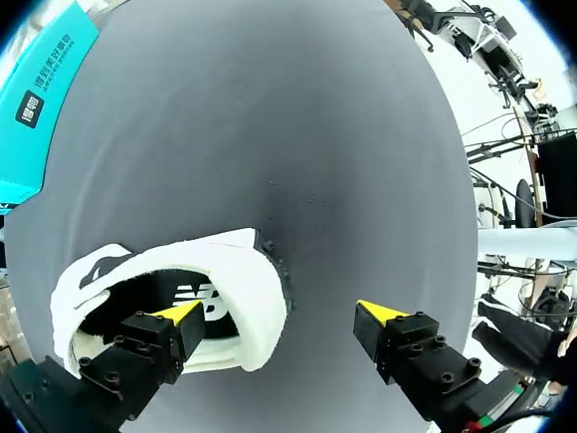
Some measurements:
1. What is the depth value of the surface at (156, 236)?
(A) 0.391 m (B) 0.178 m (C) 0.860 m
(B) 0.178 m
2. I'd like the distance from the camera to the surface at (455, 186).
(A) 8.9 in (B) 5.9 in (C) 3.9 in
(A) 8.9 in
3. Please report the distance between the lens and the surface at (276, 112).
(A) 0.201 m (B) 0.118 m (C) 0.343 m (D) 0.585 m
(A) 0.201 m
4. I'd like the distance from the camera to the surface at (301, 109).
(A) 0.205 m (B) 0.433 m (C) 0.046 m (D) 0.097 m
(A) 0.205 m
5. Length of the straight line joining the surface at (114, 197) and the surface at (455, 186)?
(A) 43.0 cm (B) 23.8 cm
(A) 43.0 cm
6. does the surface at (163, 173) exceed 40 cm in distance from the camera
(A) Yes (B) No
(B) No
